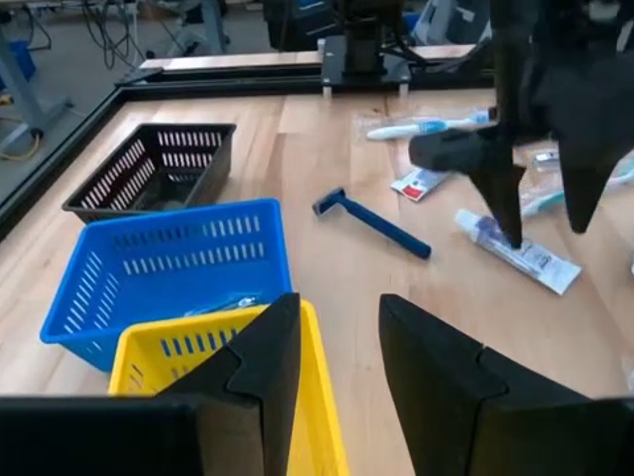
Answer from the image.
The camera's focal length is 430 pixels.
the toothbrush at column 398, row 131 fingertip range (centimeters) = 43
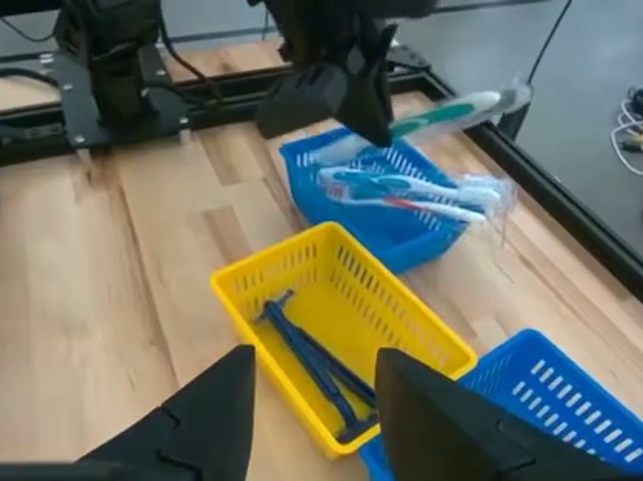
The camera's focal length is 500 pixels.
the small blue bin at column 526, row 377 fingertip range (centimeters) = 28
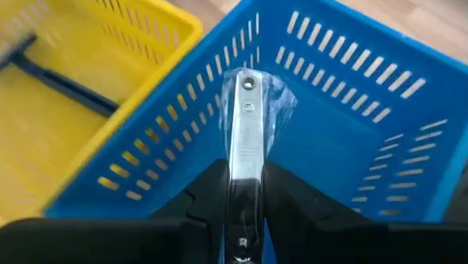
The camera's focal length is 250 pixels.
the yellow bin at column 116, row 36 fingertip range (centimeters) = 13
